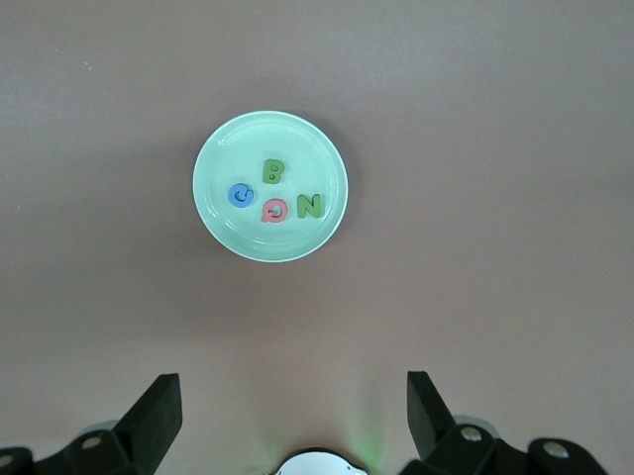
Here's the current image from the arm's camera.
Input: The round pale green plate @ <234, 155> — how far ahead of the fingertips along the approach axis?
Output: roughly 35.1 centimetres
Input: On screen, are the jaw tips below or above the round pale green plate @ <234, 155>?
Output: below
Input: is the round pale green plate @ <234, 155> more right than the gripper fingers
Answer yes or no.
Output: no
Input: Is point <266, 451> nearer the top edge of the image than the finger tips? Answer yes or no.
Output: no
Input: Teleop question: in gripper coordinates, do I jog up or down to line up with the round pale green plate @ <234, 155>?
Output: up
